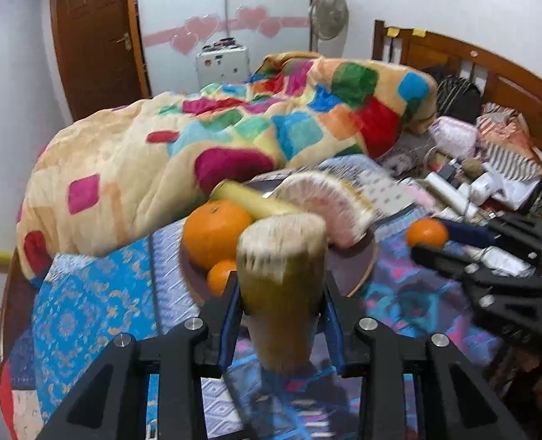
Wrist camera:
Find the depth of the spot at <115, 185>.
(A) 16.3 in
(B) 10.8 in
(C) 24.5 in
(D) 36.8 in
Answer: A
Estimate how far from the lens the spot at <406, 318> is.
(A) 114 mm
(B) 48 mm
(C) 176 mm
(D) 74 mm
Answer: C
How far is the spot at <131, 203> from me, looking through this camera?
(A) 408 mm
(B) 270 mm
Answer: A
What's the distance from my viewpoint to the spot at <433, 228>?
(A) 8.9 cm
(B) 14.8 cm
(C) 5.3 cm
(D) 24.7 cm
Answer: B
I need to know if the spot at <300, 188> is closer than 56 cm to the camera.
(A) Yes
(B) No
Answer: A
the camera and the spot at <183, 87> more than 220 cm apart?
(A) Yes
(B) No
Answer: B
